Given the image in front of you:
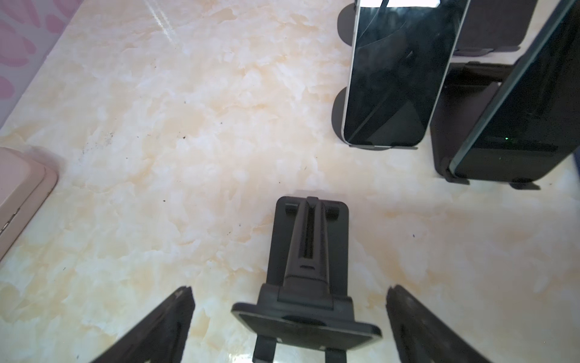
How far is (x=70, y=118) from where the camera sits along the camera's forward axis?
0.268 meters

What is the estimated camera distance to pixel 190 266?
19.6cm

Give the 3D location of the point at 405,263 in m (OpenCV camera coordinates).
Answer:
(0.105, 0.068, 0.181)

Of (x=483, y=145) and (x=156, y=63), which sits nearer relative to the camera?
(x=483, y=145)

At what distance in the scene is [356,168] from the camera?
0.212 m

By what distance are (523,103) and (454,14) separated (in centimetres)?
7.1

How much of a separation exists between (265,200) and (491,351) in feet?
0.708

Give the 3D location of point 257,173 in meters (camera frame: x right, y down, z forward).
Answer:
(-0.034, -0.009, 0.220)

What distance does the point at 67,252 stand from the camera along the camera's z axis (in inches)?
8.30

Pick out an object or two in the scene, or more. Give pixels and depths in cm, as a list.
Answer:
- bare stand (309, 251): 13.5 cm
- empty folding stand (306, 276): 11.6 cm

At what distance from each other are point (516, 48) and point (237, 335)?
385 millimetres

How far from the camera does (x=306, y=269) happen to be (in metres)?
0.119

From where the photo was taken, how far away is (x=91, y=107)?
0.886 feet

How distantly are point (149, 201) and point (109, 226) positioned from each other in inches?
1.84

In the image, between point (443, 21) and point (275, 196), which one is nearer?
point (443, 21)

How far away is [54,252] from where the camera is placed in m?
0.212

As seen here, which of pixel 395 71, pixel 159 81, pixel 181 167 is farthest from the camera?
pixel 159 81

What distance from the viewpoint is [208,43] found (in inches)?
11.37
